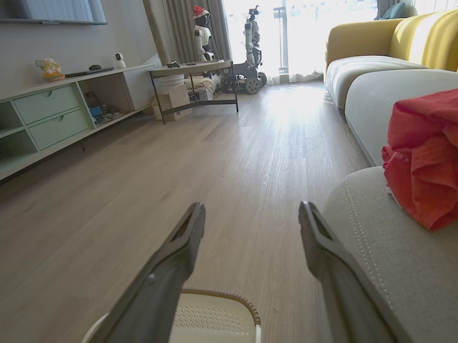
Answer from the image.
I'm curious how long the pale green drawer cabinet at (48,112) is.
My estimate is 0.34 m.
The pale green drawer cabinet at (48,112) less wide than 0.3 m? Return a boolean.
True
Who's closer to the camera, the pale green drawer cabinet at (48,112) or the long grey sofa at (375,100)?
Going with the long grey sofa.
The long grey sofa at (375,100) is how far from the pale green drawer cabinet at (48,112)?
Roughly 1.80 m in a straight line.
